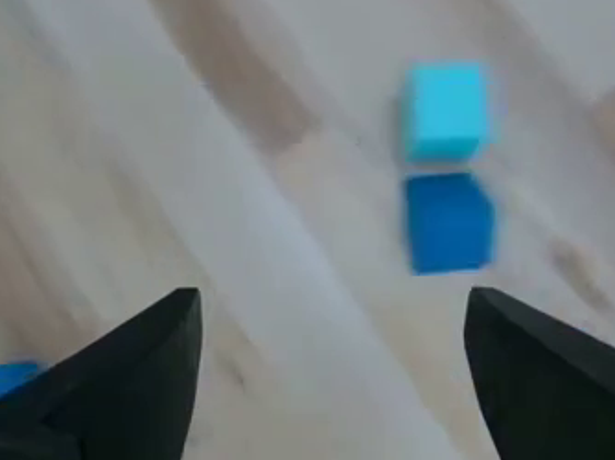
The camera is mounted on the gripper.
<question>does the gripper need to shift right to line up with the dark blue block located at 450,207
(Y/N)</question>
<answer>Y.</answer>
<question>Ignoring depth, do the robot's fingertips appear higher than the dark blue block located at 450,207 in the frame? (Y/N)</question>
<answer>N.</answer>
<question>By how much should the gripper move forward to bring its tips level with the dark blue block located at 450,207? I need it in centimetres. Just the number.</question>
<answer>13.4</answer>
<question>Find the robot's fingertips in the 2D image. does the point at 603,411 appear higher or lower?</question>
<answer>Lower.</answer>
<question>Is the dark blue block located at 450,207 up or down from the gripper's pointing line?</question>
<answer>down</answer>
